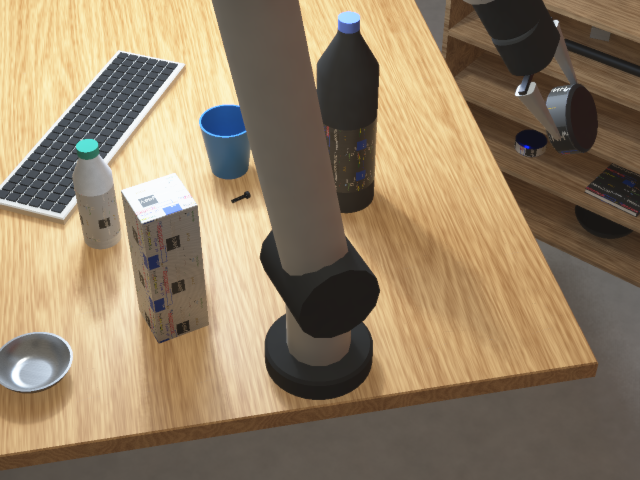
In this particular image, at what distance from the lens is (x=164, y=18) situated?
209.2cm

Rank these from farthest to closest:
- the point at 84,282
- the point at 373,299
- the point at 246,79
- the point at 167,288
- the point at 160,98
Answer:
the point at 160,98 > the point at 84,282 > the point at 167,288 > the point at 373,299 > the point at 246,79

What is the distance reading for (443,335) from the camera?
1.505m

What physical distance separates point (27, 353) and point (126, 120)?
1.647 feet

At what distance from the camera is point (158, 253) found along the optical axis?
1.390 m

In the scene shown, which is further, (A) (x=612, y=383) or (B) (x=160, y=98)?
(A) (x=612, y=383)

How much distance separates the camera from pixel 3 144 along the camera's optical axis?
1.810m

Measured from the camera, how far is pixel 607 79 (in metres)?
2.672

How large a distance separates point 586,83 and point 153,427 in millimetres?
1635

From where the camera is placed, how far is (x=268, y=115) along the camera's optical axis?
44.50 inches

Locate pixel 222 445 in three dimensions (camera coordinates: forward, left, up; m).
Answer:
(2.526, 0.219, -0.462)

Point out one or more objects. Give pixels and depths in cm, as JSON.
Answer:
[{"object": "bottle", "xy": [96, 197], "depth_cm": 156.3}, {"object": "keyboard", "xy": [88, 117], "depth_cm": 183.5}]

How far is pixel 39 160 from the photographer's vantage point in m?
1.752

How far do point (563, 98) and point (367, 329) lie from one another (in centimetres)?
38.6

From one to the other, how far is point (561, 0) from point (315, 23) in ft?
2.603

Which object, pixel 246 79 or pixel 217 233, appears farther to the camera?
pixel 217 233

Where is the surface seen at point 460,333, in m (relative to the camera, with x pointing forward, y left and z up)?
(1.508, -0.188, -0.125)

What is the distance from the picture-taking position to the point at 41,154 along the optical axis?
5.797 feet
